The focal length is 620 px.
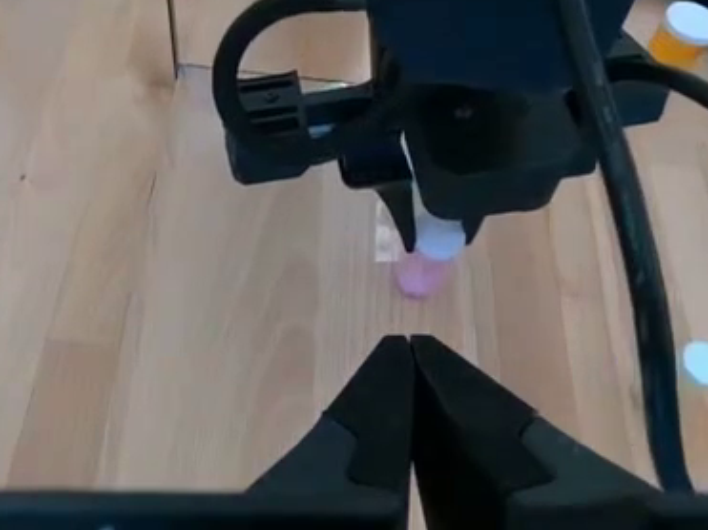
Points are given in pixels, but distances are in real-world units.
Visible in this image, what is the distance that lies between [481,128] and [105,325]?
10.64 inches

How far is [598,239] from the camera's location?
467mm

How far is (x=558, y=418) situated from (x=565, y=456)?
1.149 feet

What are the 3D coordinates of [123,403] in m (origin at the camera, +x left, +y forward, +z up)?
(0.117, 0.313, -0.070)

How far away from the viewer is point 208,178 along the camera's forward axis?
386 mm

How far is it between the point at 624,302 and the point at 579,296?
0.034 m

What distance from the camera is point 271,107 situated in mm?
249

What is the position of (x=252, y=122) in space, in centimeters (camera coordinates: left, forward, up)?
(3.9, 24.1, 5.5)

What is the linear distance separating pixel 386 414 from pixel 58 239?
14.93 inches

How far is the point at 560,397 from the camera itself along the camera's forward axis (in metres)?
0.400

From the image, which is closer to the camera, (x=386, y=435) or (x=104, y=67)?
(x=386, y=435)

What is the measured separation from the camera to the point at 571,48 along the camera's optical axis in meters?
0.139

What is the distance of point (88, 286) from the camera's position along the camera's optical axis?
1.268 ft

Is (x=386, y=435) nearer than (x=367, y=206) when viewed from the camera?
Yes

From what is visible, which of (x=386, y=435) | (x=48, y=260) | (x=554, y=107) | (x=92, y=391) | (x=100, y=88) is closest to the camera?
(x=386, y=435)

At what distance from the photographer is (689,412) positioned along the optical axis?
1.340 feet

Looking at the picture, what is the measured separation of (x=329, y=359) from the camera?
1.118 feet

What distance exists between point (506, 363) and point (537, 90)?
0.271 meters

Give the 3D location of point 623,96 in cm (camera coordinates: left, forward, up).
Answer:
(-10.7, 25.0, 6.7)

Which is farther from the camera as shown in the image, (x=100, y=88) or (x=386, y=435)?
(x=100, y=88)

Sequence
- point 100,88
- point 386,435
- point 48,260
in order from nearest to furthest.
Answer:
point 386,435
point 48,260
point 100,88

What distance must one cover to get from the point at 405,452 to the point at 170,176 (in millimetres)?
345

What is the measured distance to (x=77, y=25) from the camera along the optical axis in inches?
19.37
